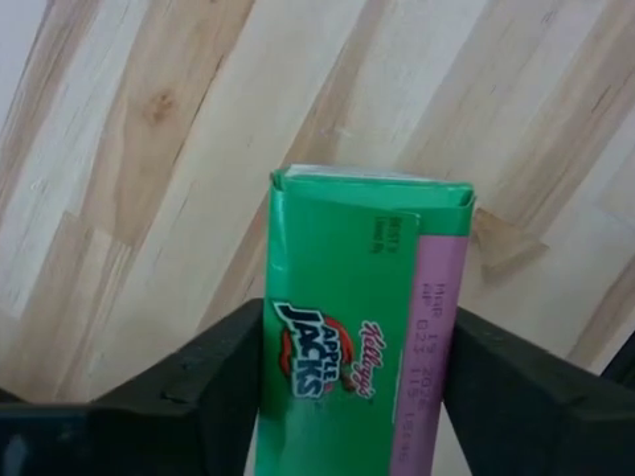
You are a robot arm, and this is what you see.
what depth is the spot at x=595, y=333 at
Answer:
The depth is 216 mm.
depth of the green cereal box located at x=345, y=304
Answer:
Maybe 85 mm.
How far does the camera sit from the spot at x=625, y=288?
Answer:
Looks like 210 mm.
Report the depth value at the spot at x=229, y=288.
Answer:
Around 220 mm.
